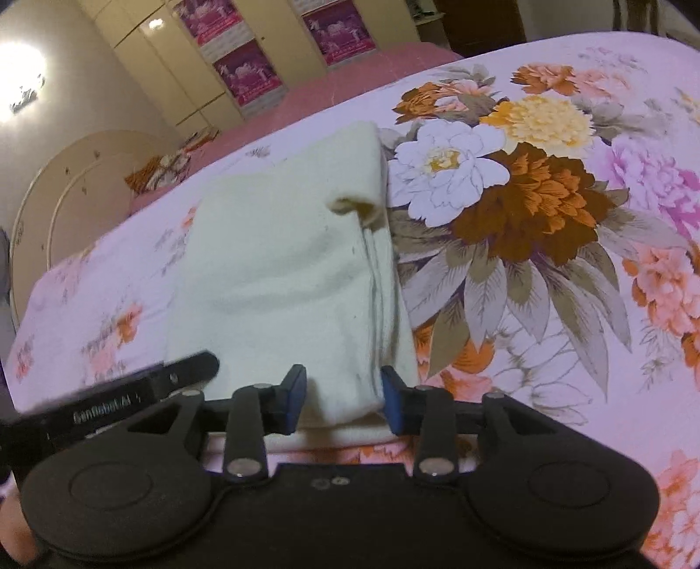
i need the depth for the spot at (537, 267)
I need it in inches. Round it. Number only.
6

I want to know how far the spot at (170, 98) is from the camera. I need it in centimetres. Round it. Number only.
194

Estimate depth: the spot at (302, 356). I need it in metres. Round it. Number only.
0.16

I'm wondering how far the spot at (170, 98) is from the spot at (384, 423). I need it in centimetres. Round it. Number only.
281

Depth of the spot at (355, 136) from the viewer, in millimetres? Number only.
263

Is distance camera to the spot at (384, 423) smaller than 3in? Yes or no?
no

